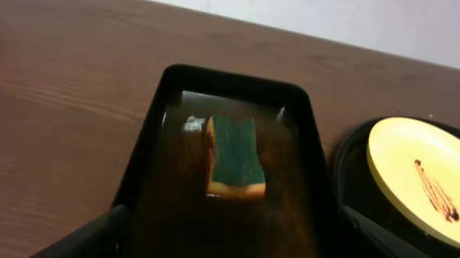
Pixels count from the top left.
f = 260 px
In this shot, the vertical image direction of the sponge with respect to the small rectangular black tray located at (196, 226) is up.
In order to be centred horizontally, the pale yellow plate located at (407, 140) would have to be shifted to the left.
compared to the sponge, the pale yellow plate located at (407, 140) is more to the right in this shot.
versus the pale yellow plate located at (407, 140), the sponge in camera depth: closer
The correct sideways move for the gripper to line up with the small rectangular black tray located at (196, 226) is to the left.
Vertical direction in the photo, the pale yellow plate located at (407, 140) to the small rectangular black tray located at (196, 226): down.
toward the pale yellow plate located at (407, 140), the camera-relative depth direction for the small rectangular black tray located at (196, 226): farther
